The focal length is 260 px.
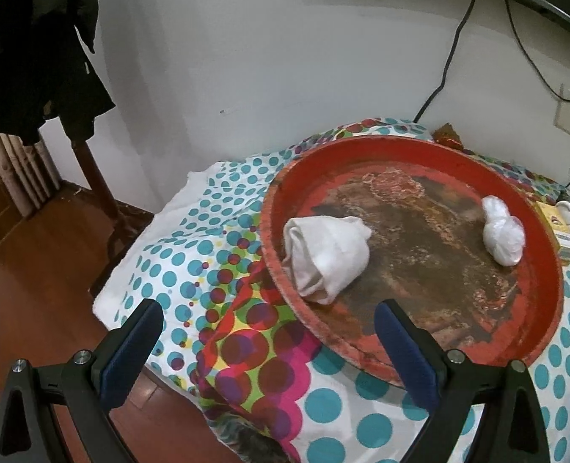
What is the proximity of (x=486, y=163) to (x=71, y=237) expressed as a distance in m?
1.908

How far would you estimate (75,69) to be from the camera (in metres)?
0.397

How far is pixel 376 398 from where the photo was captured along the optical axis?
0.459ft

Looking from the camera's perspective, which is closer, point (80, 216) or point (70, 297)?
point (70, 297)

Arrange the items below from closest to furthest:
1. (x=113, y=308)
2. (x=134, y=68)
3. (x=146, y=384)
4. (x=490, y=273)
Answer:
(x=490, y=273)
(x=113, y=308)
(x=134, y=68)
(x=146, y=384)

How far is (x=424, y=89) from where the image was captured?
36.5 cm

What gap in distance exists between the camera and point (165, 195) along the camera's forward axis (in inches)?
38.14

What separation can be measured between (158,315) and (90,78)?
0.770 meters

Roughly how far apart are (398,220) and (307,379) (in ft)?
0.613

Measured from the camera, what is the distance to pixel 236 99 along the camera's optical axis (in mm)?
548

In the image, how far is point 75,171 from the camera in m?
1.436

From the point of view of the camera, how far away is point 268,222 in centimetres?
21.2

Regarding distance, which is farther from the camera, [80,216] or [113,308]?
[80,216]

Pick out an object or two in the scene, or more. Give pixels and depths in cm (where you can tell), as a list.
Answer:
- knotted clear plastic bag [502, 232]
- big round red tray [540, 320]
- folded white cloth [326, 254]: 17.7 cm

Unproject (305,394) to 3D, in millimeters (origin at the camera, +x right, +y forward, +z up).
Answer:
(15, 148, -107)

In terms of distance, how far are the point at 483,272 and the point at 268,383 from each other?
220 mm

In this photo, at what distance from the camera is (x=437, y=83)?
34.4 centimetres

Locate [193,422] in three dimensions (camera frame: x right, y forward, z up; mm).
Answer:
(-279, 626, -609)
